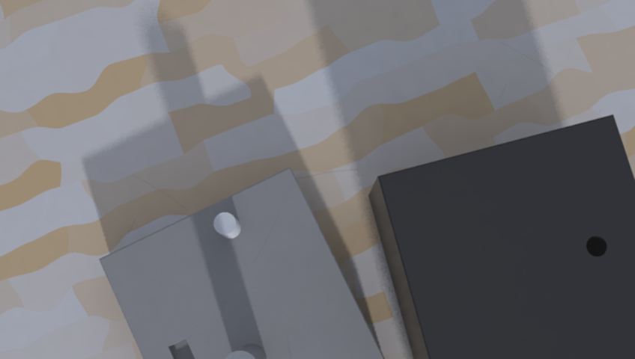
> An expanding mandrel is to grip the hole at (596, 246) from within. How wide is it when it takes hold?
0.3 in
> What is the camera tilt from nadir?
9 deg
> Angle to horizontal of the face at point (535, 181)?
0 deg
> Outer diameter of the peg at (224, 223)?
0.3 in
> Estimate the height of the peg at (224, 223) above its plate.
0.7 in
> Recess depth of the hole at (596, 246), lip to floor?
0.5 in
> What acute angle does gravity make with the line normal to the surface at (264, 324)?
0 deg
